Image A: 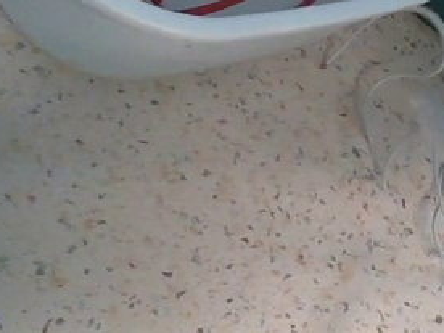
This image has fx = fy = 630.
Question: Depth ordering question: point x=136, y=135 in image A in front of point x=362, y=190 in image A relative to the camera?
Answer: yes

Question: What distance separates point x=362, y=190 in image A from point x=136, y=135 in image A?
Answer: 9.3 cm

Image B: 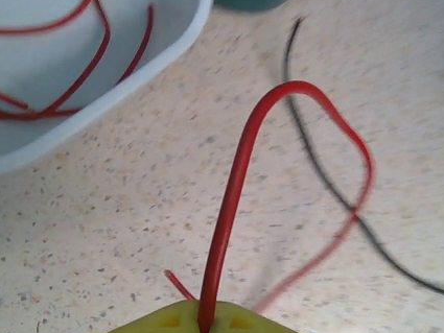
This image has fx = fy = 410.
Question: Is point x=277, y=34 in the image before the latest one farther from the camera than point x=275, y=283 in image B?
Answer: no

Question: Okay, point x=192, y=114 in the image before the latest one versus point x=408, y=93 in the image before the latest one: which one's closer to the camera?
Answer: point x=192, y=114 in the image before the latest one

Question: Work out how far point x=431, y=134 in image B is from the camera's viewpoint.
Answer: 28.9 cm

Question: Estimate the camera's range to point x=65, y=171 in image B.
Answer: 21.0 cm

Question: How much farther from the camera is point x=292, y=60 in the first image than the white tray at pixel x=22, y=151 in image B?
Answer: 10.0 cm

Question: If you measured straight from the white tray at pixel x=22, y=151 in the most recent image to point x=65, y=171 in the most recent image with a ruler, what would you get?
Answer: 6.7 cm

